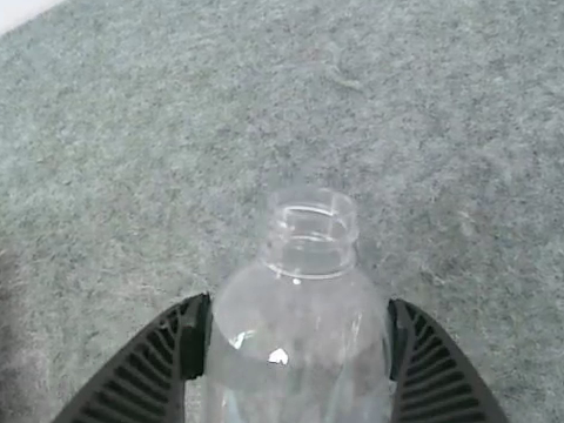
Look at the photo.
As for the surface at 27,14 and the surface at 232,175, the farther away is the surface at 27,14.
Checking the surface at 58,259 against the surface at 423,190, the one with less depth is the surface at 423,190.
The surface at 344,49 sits 299 millimetres from the camera.
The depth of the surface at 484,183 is 235 millimetres.
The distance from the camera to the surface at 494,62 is 266 millimetres.
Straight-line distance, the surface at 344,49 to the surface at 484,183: 115 millimetres.
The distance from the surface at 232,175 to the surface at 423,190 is 99 millimetres.
